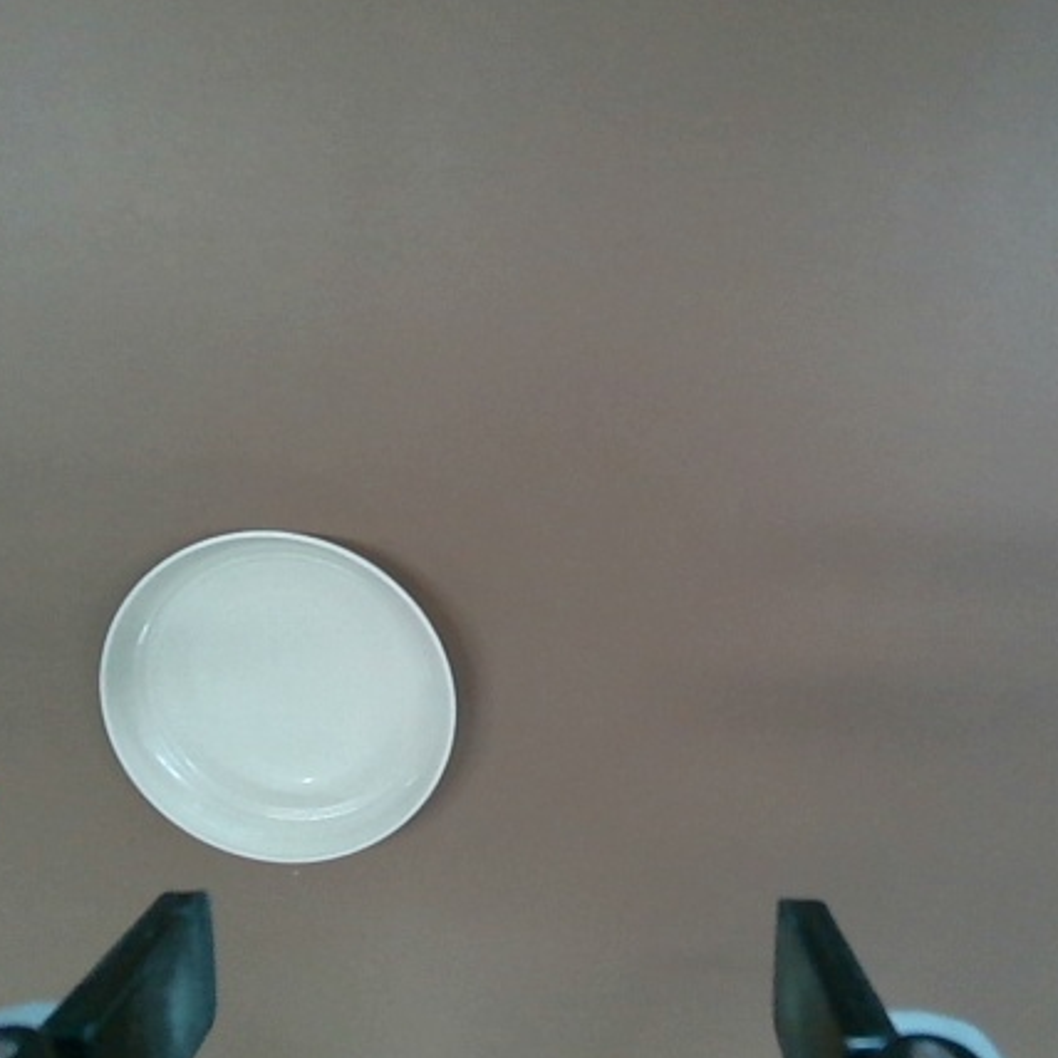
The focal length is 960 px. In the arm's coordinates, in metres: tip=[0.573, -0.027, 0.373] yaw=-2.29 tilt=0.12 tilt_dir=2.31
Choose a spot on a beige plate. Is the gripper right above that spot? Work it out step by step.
Beige plate: at (276, 695)
Spot straight below the gripper: (547, 520)
Offset right in the image: about -0.158 m
Offset up in the image: about -0.099 m
Image right, in the arm's axes = (cos(yaw), sin(yaw)) = (cos(-2.29), sin(-2.29)) = (-0.659, -0.752)
Image up, in the arm's axes = (-sin(yaw), cos(yaw)) = (0.752, -0.659)
Move = offset right * image right + offset up * image up = -0.158 * (-0.659, -0.752) + (-0.099) * (0.752, -0.659) = (0.030, 0.184) m
Goal = tip + move = (0.573, -0.027) + (0.030, 0.184) = (0.603, 0.157) m
Distance to move = sqrt(0.030^2 + 0.184^2) = 0.186 m
Lined up (within 0.02 m)? 0.186 >= 0.02, so no
